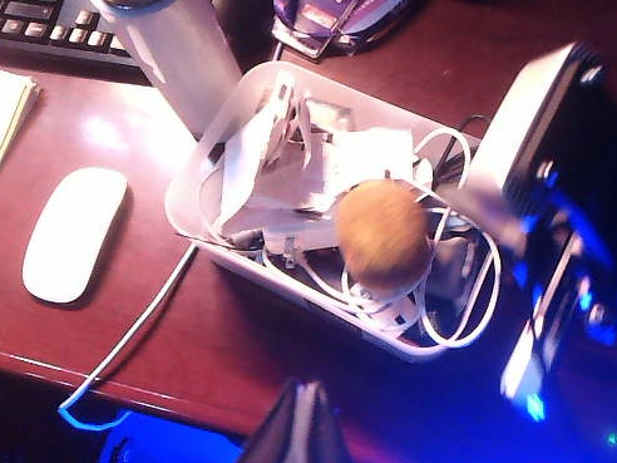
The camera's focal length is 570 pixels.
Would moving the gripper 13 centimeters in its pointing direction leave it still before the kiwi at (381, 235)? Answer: Yes.
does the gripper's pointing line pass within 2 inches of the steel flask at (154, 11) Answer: No.
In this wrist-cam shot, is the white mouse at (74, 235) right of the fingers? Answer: No.
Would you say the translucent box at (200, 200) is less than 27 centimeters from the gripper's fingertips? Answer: No.
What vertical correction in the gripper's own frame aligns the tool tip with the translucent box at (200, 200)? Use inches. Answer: Down: 5.9 inches.
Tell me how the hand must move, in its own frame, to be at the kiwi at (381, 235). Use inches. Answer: Right: 0.8 inches, down: 5.2 inches, forward: 8.8 inches.
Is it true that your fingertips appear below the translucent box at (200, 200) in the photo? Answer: Yes.
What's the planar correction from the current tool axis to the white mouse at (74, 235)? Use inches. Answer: Left: 9.0 inches, down: 7.9 inches.
